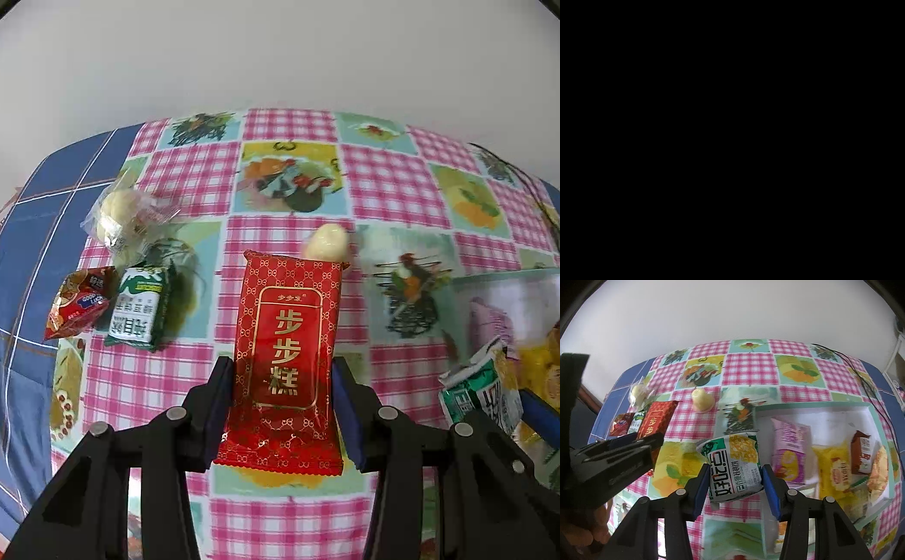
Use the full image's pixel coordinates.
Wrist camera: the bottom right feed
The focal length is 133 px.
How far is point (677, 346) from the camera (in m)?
0.375
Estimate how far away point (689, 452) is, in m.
0.220
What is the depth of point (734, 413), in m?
0.243
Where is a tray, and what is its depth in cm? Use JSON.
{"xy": [819, 409], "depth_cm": 20.9}
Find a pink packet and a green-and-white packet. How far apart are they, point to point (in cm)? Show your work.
Pink packet: at (792, 450), depth ≈ 15.6 cm
Green-and-white packet: at (734, 469), depth ≈ 11.2 cm
Gap across the image ≈ 7.3 cm
Depth gap = 15.6 - 11.2 = 4.4 cm
Straight-line distance = sqrt(gap across the image^2 + depth gap^2) = sqrt(7.3^2 + 4.4^2) = 8.5 cm
